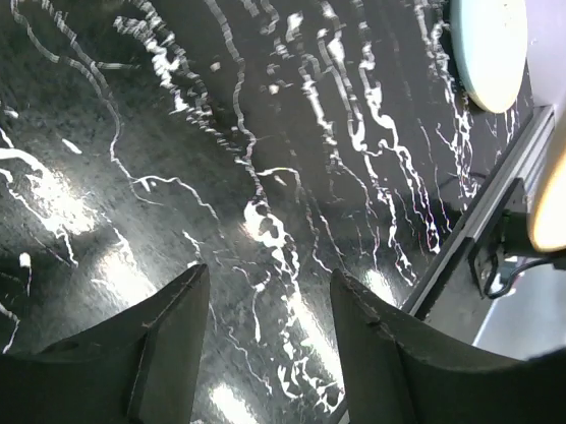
Prompt: the depth at pixel (x=283, y=103)?
Response: 29.1 cm

Prompt: Does the camera see pixel (x=58, y=234) at a greater distance than pixel (x=279, y=297)? Write 1 for yes and 0 for no.
Response: 0

Prompt: Verify: pixel (x=508, y=112) has smaller depth from the camera than pixel (x=354, y=244). Write 1 for yes and 0 for no.
Response: 0

Prompt: How far is pixel (x=347, y=195) from me, looking through this camera?
Response: 34.4 cm

Prompt: Tell me if pixel (x=298, y=177) is nearer to the camera than 20 cm. Write 1 for yes and 0 for no.
Response: 0

Prompt: Kindly provide the distance between pixel (x=508, y=112) and pixel (x=298, y=177).
Response: 44.2 cm

